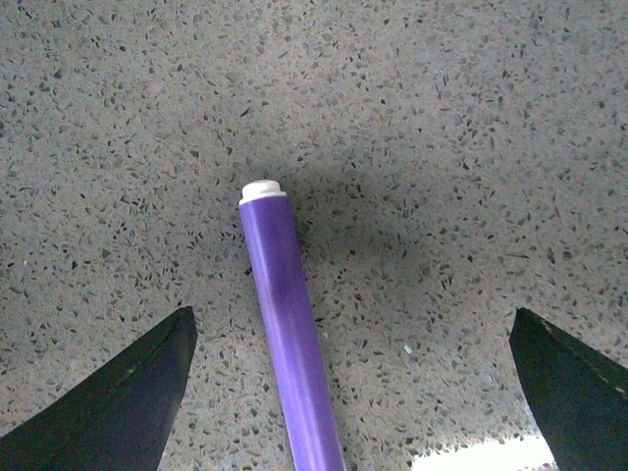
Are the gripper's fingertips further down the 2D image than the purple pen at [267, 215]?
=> Yes.
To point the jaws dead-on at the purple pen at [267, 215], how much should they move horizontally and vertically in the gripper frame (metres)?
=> Move 0.023 metres left and 0.017 metres up to align with the purple pen at [267, 215].
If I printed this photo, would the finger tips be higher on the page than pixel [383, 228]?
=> No.
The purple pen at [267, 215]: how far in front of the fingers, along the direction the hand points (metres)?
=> Approximately 0.029 metres.
